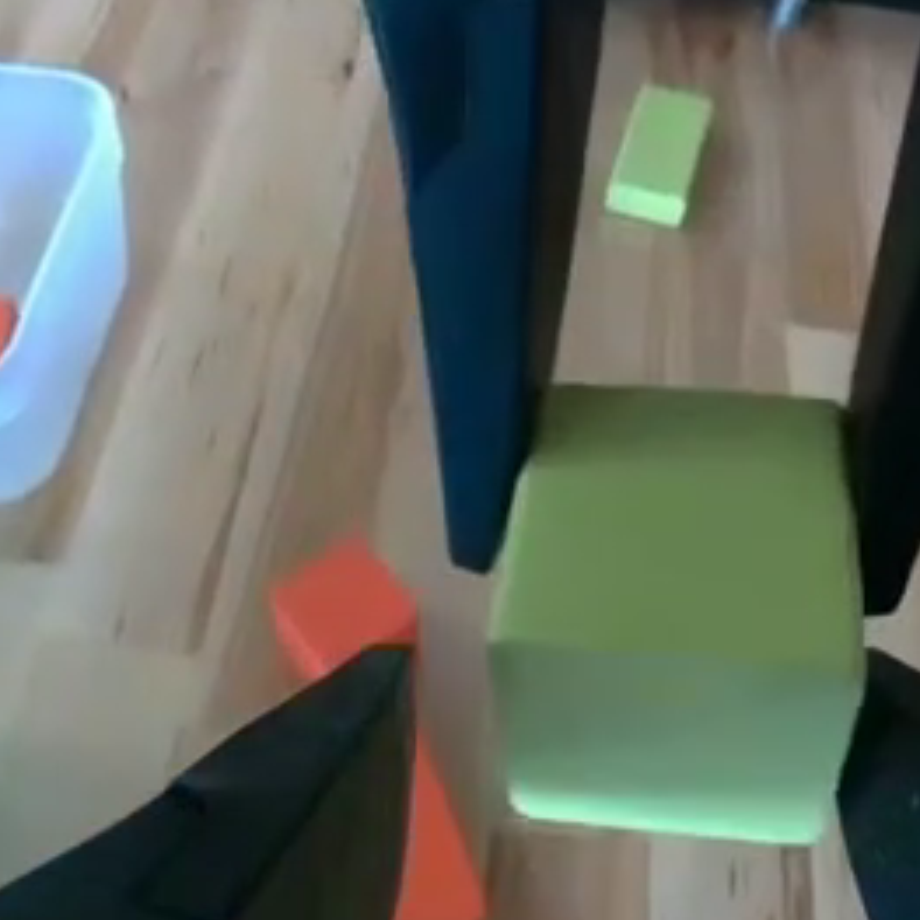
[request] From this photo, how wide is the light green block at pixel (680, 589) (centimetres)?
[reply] 2.8 cm
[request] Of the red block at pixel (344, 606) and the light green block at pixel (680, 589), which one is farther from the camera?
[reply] The red block
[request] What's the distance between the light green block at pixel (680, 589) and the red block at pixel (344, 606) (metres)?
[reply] 0.224 m
